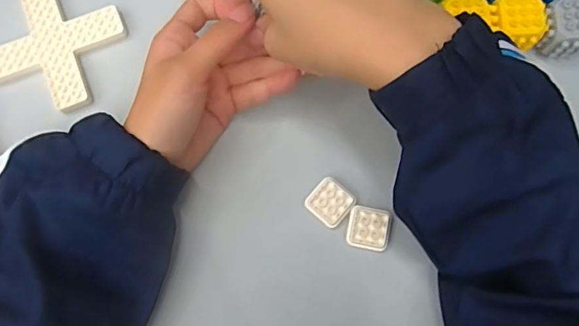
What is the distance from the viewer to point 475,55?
0.213 m

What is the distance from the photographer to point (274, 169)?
1.123 feet

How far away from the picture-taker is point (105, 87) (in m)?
0.358

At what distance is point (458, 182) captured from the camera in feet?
0.745

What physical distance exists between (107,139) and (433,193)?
0.637ft

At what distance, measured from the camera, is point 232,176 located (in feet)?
1.120

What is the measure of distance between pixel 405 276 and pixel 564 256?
114 mm

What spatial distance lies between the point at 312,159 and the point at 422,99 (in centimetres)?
13.5

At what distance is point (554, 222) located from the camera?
0.744 ft

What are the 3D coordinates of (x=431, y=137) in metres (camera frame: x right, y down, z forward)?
(0.066, -0.012, 0.224)

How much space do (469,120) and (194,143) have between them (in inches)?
6.99

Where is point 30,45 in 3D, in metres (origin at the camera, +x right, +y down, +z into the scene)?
(-0.191, -0.087, 0.358)

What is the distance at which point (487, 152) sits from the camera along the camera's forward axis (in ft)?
0.722

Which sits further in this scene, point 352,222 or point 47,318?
point 352,222

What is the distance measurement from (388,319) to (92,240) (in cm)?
19.4

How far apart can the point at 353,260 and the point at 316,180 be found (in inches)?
2.40

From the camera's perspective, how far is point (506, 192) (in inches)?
8.78

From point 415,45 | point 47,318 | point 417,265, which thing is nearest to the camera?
point 415,45

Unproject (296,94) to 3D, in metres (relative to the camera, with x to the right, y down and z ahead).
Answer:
(0.005, -0.050, 0.350)

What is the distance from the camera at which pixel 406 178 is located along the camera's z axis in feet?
0.783

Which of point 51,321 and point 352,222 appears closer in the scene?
point 51,321

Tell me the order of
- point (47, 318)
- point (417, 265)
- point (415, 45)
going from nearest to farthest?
point (415, 45) < point (47, 318) < point (417, 265)

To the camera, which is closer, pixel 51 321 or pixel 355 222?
pixel 51 321
